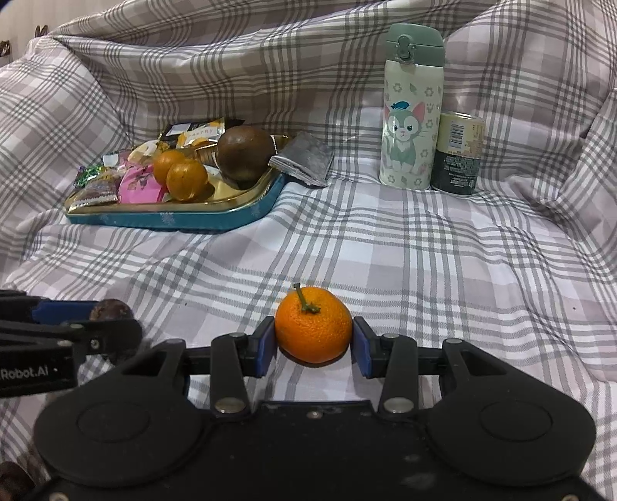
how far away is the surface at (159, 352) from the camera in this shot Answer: 7.6 cm.
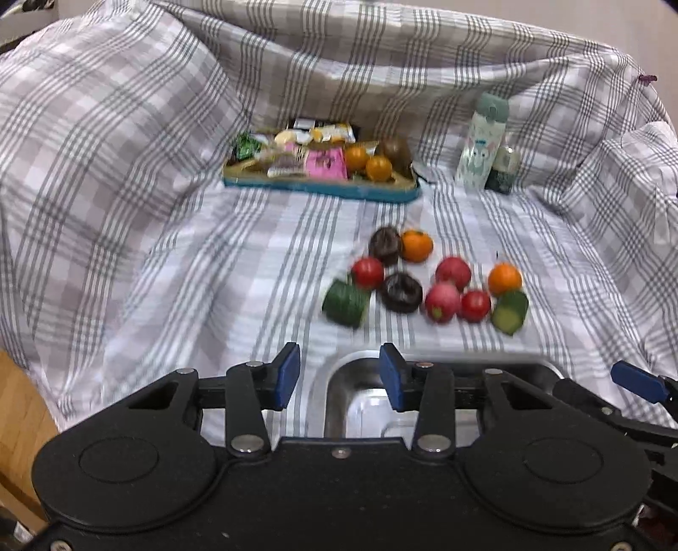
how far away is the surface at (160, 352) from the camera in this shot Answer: 20.3 cm.
